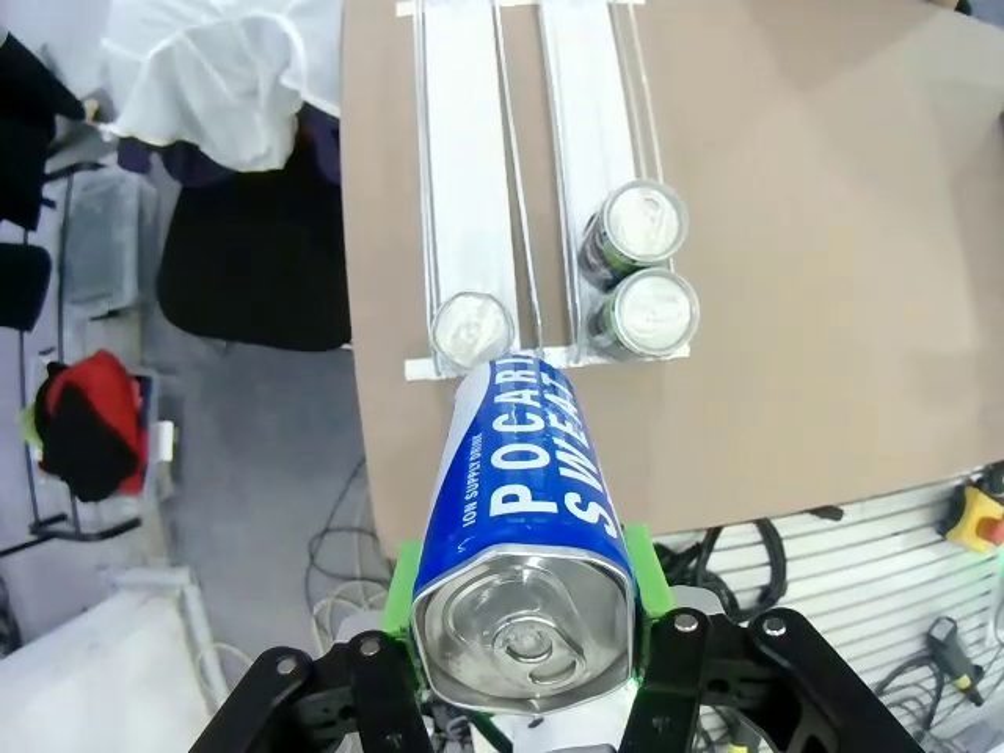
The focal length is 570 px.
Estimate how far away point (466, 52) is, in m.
0.473
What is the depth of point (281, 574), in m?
1.398
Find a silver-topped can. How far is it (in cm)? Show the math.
Position in the image: (650, 314)
Opposite edges: (641, 272), (644, 357)
Size in pixels = sqrt((644 - 641)^2 + (357 - 272)^2) = 85 px
Real size ≈ 5.2 cm
Distance = focal length * real size / size in pixels = 570 * 5.2 / 85 = 34.9 cm
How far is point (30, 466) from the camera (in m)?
1.220
